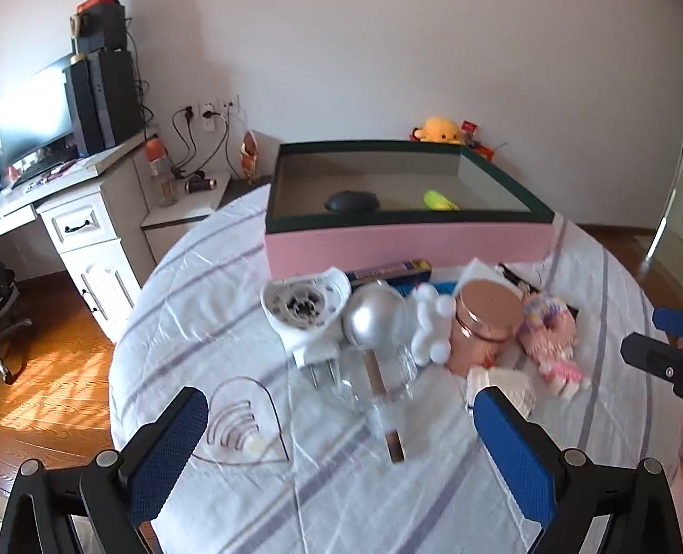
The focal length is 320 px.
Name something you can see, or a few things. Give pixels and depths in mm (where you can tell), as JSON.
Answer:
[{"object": "monitor", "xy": [32, 115]}, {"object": "silver ball", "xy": [377, 319], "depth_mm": 198}, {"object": "rose-gold round tin", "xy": [482, 324], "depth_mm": 173}]

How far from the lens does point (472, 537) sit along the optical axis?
111 millimetres

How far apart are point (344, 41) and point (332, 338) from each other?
1.331 meters

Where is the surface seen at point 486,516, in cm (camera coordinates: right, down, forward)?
(7.7, 12.3, 12.0)

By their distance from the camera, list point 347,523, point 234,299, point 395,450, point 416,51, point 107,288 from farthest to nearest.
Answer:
point 416,51 > point 107,288 > point 234,299 > point 395,450 > point 347,523

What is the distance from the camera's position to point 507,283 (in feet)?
0.757

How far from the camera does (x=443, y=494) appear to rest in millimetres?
134

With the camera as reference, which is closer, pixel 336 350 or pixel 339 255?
pixel 336 350

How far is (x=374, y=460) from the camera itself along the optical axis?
0.153 m

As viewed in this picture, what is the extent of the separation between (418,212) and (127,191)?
104.4cm

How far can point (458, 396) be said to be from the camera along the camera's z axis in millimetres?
184

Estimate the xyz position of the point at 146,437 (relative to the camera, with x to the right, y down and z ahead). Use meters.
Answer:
(-0.053, 0.043, 0.068)

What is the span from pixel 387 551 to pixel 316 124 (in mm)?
1413

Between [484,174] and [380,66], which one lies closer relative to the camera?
[484,174]

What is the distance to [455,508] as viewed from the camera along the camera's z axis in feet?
0.415

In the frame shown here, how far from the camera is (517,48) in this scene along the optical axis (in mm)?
1103

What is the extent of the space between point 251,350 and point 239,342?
13mm

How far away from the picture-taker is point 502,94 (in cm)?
125.6
